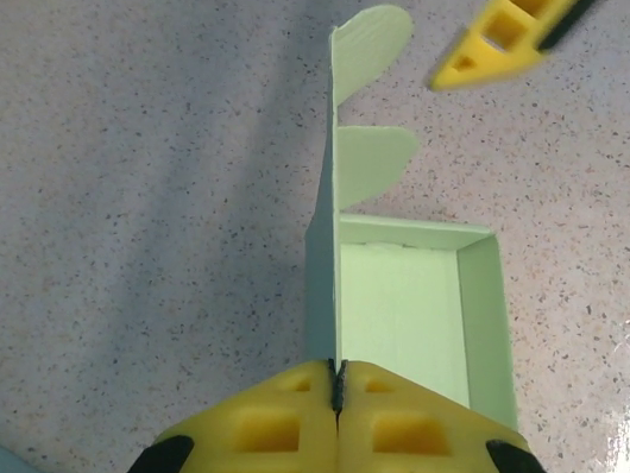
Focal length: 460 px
The point at (x=174, y=339) has a depth from the camera of 0.33 metres.
From where the picture was taken, the point at (x=549, y=73) is about 0.33 metres away.
Along the camera's viewing axis, the point at (x=140, y=321) is 0.34 metres out.
In camera coordinates, the point at (x=302, y=213) has a depth of 0.34 metres.
